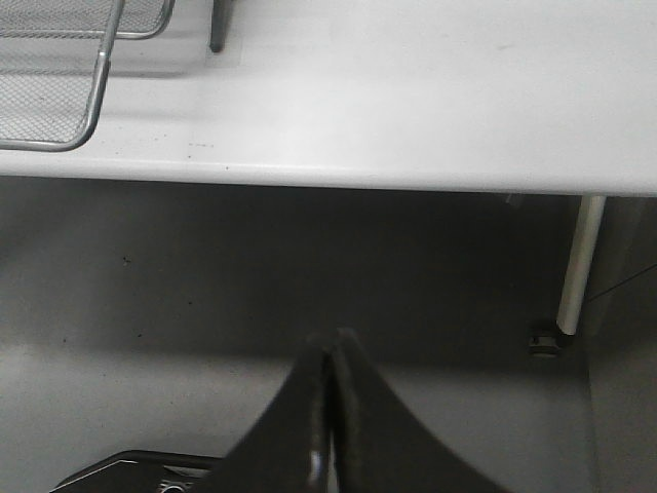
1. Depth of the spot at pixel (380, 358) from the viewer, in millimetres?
1076 mm
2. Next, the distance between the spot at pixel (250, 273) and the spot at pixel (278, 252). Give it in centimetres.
8.0 cm
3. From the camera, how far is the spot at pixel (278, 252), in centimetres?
117.2 cm
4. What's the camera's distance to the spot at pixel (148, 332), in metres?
1.129 m
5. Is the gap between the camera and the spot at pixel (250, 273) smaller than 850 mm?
no
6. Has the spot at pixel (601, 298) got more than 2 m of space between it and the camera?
no
